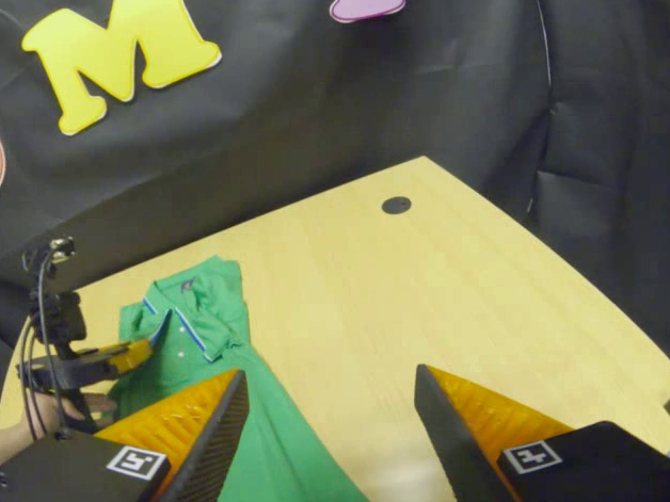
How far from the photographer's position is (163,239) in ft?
2.283

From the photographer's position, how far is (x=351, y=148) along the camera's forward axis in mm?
700

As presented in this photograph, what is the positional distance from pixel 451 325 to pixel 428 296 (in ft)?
0.200

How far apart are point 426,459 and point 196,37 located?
2.500 feet

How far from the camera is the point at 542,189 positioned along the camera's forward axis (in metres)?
0.830

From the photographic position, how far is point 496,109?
2.300 ft

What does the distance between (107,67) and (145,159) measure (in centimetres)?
22.7

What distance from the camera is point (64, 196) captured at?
53.8 cm

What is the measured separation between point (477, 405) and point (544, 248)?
41.0cm

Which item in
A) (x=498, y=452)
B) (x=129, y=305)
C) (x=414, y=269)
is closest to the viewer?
(x=498, y=452)

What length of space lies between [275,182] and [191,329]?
0.384m

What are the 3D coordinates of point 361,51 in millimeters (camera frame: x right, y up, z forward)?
(54, 438, 563)

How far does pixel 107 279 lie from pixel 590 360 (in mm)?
902

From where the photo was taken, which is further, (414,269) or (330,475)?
(414,269)

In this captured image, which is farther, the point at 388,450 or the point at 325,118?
the point at 325,118

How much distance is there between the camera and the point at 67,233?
22.99 inches

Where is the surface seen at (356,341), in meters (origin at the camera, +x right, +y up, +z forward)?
(0.027, -0.125, 0.404)

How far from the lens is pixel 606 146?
22.88 inches

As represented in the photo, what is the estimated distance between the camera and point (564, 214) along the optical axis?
79.0 cm

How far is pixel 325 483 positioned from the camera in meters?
0.262

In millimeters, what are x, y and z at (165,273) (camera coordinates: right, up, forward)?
(-344, -55, 640)

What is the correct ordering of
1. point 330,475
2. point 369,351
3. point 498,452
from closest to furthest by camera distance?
point 498,452
point 330,475
point 369,351

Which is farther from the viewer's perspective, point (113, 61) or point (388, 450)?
point (113, 61)
